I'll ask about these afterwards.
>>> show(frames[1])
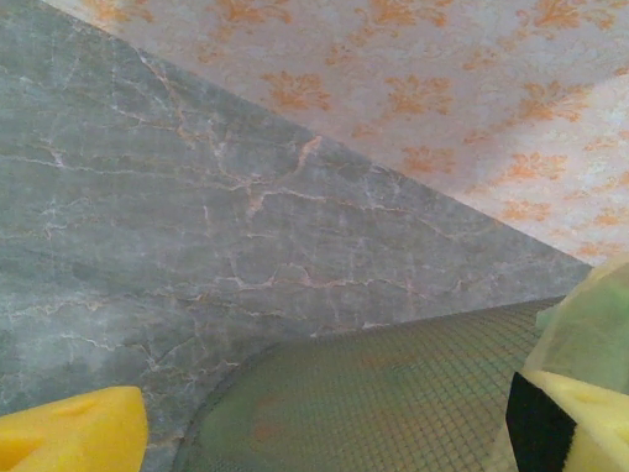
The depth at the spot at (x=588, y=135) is 37.0 cm.
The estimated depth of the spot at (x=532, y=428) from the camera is 8.3 cm.
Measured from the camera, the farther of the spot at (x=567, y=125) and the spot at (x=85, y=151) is the spot at (x=567, y=125).
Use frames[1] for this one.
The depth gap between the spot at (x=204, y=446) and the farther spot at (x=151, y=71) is 6.4 cm.
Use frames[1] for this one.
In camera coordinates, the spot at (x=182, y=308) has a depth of 33.1 cm.
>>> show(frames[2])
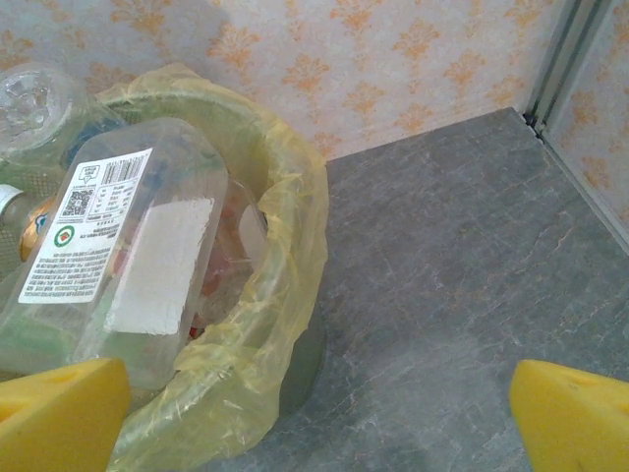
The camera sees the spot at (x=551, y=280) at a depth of 45.3 cm.
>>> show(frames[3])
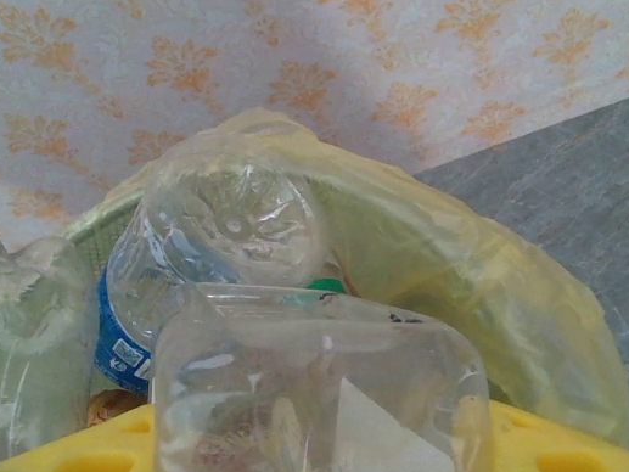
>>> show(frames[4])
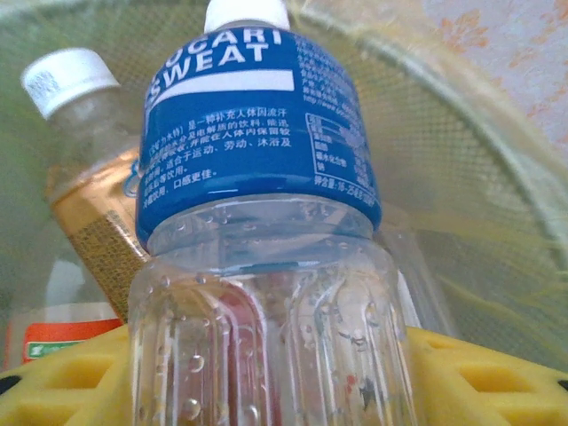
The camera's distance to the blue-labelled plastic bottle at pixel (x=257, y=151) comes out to 6.7 cm.
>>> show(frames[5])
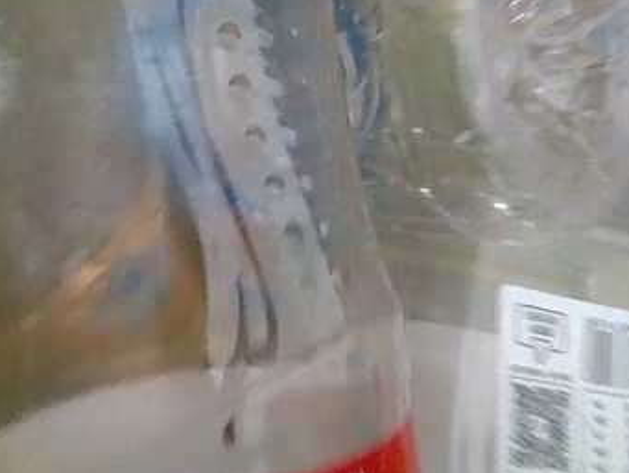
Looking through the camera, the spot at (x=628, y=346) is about 17.1 cm away.
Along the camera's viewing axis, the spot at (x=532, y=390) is 15.5 cm out.
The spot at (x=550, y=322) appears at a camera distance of 16.1 cm.
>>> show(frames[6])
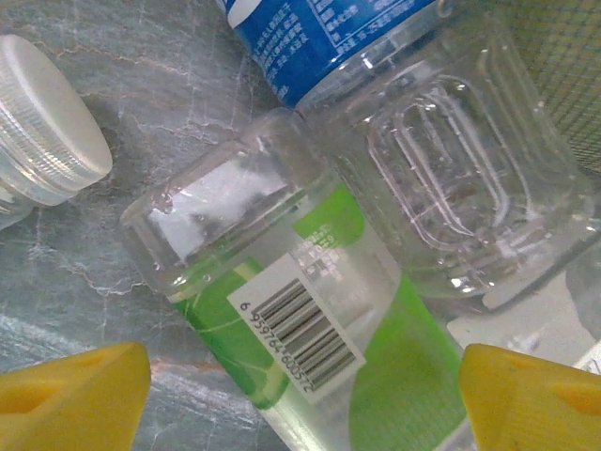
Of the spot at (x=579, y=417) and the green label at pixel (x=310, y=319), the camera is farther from the green label at pixel (x=310, y=319).
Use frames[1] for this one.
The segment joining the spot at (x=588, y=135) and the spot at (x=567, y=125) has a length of 2.2 cm.
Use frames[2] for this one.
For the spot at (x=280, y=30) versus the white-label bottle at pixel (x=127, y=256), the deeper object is the spot at (x=280, y=30).
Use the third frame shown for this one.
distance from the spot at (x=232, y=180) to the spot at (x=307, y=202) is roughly 2.6 cm
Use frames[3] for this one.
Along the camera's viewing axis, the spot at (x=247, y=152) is 16.6 cm out.
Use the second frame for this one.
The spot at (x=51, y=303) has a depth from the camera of 18.1 cm.
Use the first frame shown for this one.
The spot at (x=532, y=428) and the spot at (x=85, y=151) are 31.1 cm apart.
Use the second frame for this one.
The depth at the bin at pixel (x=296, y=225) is 20.8 cm.
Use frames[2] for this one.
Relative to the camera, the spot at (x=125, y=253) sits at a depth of 18.1 cm.
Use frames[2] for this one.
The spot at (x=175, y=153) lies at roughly 20.6 cm from the camera.
